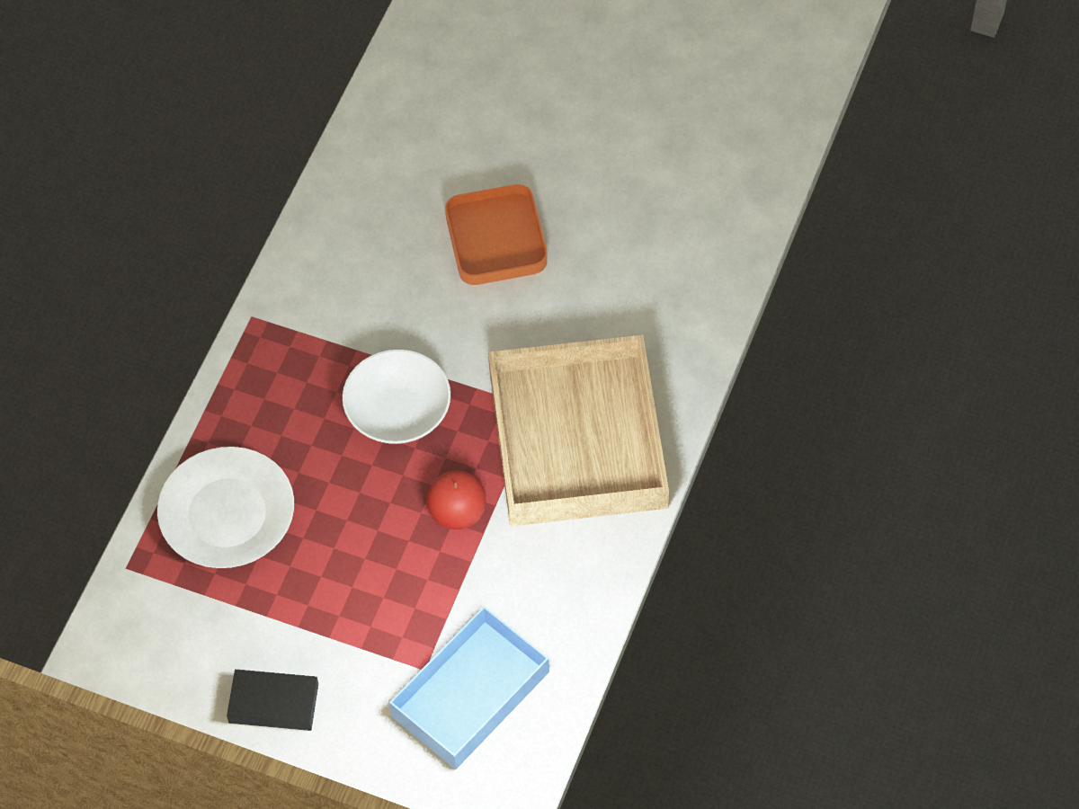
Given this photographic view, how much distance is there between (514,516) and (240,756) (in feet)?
2.546

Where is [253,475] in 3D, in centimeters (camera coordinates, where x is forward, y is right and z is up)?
(365.7, -38.5, -9.6)

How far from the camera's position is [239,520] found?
362.9 cm

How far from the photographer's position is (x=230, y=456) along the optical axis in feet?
12.018

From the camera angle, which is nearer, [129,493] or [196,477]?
[196,477]

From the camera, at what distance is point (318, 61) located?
506.8 cm

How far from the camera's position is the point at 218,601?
11.727ft

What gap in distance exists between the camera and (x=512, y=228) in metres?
3.856

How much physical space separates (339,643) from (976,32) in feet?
6.989

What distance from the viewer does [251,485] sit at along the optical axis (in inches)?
143.88

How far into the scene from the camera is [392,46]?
13.195 feet

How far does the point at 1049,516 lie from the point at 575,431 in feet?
3.971

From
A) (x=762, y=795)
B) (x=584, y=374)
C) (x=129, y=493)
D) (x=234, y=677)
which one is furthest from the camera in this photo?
(x=129, y=493)

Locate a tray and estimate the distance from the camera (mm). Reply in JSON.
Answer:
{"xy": [577, 431], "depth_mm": 3692}

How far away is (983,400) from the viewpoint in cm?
469.1

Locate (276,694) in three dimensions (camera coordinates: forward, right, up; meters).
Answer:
(3.480, -0.336, -0.371)

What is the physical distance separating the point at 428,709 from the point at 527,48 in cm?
106.3

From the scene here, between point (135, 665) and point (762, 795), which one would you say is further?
point (762, 795)
